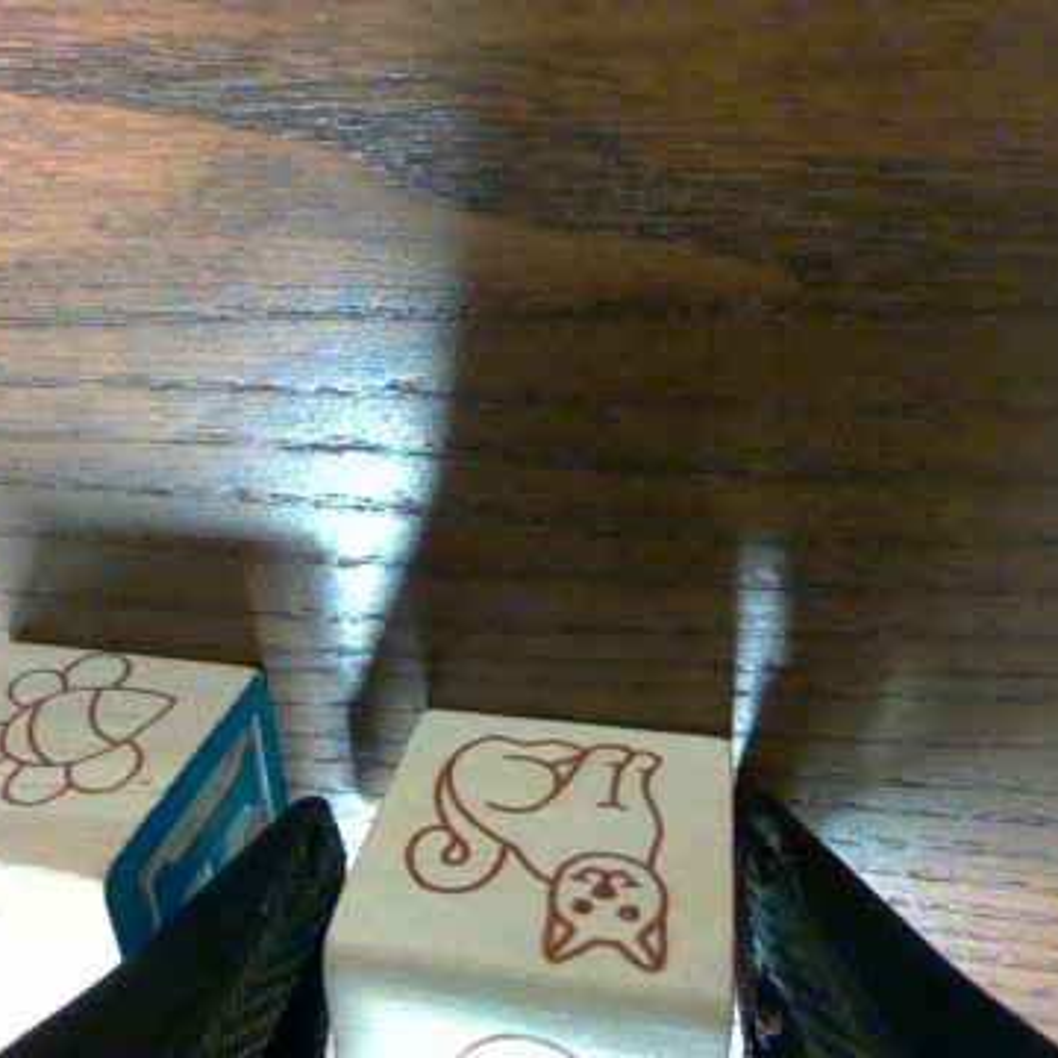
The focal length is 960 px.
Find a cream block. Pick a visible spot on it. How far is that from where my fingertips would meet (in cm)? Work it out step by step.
Where the fingertips would meet: pixel (515, 875), depth ≈ 9.5 cm
Cream block: pixel (536, 912), depth ≈ 7.3 cm
Forward = object depth − fingertip depth = 7.3 − 9.5 = -2.2 cm
Right of the fingertips ≈ 0.2 cm
Down from the fingertips ≈ -0.5 cm
Straight-line distance = √(forward² + right² + down²) = √((-2.2)² + 0.2² + (-0.5)²) = 2.3 cm
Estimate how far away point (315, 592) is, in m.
0.093
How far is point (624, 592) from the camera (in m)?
0.086
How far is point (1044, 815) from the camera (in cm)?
8.9
